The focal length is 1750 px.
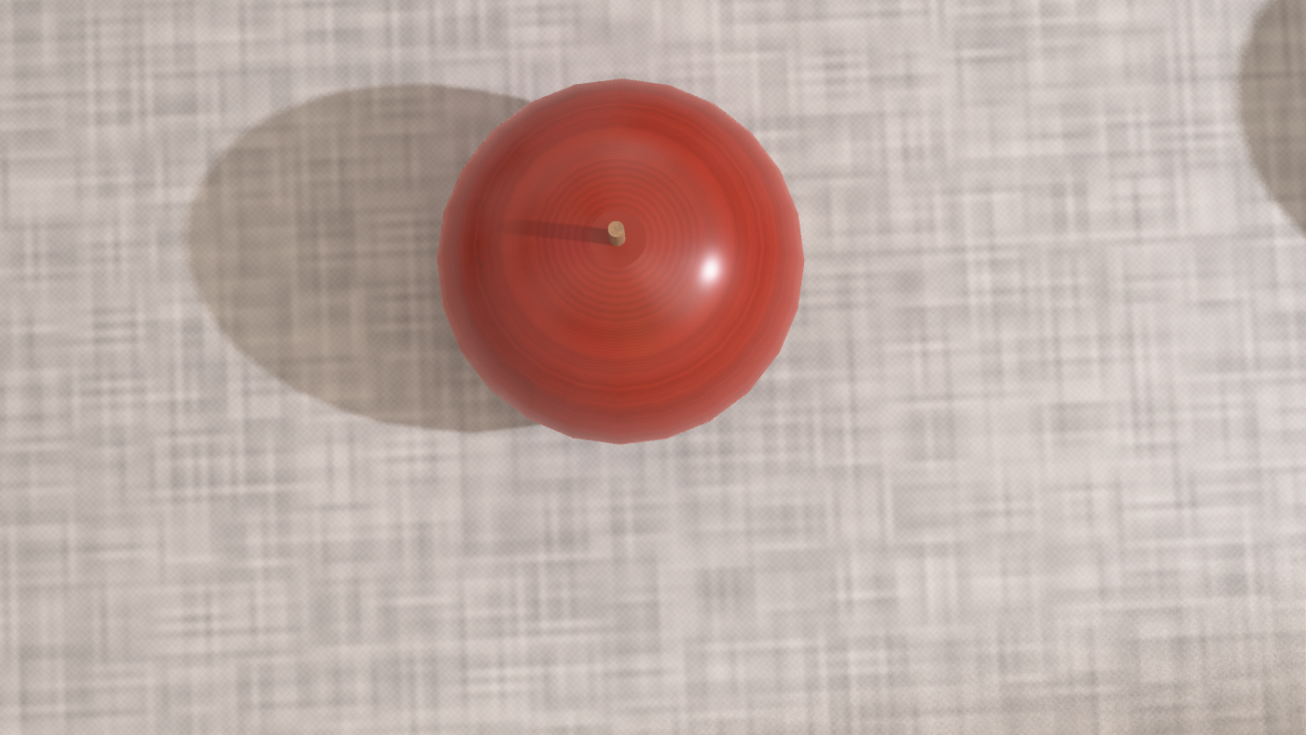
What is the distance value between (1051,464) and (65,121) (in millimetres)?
202

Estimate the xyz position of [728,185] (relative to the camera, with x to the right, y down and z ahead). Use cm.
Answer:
(1.2, -3.0, 28.5)

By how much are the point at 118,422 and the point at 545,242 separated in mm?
107

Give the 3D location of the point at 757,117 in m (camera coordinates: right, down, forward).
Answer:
(0.020, -0.049, 0.340)

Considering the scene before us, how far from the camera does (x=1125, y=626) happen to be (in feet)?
1.094

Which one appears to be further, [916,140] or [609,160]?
[916,140]

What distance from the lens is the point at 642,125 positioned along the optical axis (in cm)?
28.6

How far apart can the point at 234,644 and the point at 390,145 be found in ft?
0.330

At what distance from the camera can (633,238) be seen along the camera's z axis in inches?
10.99

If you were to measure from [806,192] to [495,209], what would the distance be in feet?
0.256

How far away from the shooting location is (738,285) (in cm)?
28.4

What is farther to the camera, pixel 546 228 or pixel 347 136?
pixel 347 136

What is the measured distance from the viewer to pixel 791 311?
0.300m

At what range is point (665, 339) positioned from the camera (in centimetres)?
28.2

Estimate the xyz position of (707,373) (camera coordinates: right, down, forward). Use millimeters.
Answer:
(9, 1, 288)

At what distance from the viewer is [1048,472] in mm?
335

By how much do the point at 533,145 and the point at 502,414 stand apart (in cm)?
6.8

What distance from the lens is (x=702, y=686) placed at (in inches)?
13.09

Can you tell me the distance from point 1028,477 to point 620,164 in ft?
0.356

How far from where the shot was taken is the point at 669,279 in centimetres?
28.0
